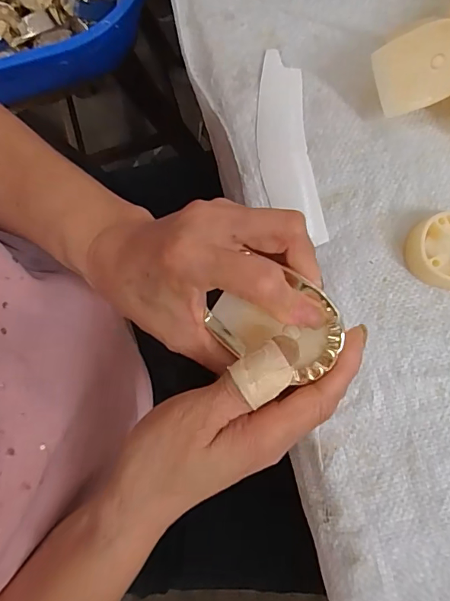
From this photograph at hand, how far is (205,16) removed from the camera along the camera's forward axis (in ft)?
1.048

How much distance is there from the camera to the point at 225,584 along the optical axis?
0.435 metres

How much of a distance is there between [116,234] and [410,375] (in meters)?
0.194

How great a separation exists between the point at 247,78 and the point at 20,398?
0.814 feet

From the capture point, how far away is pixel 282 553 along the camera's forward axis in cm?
43.9

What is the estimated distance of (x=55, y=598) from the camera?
0.231 metres

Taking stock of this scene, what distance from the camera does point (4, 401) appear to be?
241mm

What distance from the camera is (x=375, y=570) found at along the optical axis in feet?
0.861

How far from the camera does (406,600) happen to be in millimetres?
260

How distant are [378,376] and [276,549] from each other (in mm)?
256

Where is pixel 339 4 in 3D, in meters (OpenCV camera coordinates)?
(0.086, -0.218, 0.296)

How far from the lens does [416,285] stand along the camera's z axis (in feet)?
0.909

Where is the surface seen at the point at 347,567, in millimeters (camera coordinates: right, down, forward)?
(77, 155, 270)

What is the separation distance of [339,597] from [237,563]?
186mm

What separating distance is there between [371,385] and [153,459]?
141 mm

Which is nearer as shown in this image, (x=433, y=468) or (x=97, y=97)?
(x=433, y=468)

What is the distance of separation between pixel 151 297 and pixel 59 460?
108 mm

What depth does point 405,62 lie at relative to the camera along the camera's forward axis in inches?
9.77

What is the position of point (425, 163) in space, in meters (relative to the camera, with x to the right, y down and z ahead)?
(0.141, -0.097, 0.281)
